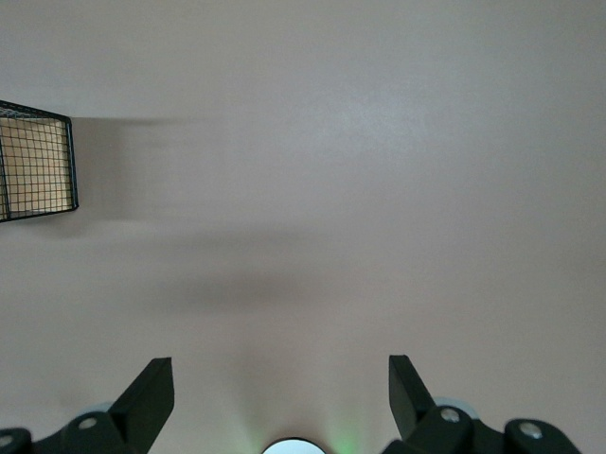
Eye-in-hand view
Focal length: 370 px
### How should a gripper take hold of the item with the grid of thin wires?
Grip it gently by its sturdy outer frame rather than the thin wires, which could bend.

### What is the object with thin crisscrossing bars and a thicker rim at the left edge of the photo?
A wire basket or rack

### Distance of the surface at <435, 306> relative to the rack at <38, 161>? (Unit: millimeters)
~689 millimetres

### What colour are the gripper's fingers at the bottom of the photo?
Black

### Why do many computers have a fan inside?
The fan moves air through the computer to keep its parts from overheating.

